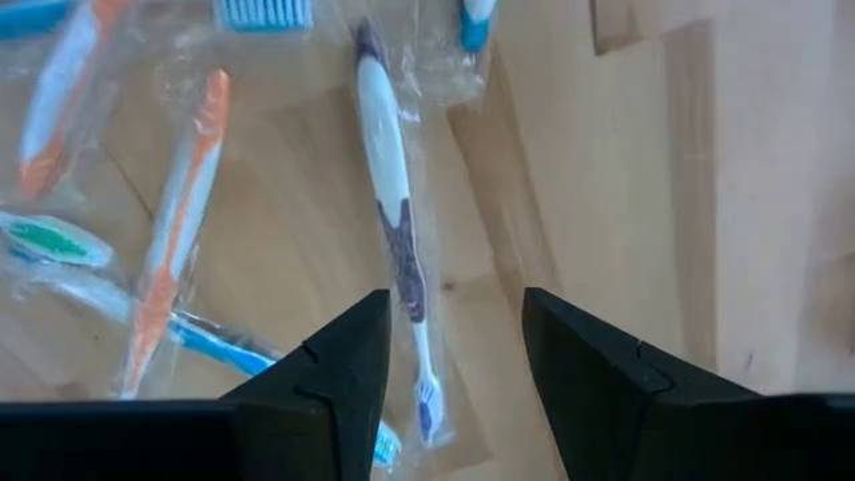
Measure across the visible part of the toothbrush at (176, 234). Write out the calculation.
True size ≈ 1.4 cm
Opposite edges: (156, 229), (194, 240)
Size in pixels = sqrt((194 - 156)^2 + (240 - 229)^2) = 40 px
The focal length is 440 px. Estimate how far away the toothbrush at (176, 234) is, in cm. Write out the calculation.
Depth = focal length * true size / size in pixels = 440 * 1.4 / 40 = 15.4 cm
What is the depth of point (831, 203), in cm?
19.2
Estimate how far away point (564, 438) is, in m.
0.086
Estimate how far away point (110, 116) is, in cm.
14.5
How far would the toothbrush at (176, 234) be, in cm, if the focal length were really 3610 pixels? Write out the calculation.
Depth = focal length * true size / size in pixels = 3610 * 1.4 / 40 = 126.3 cm
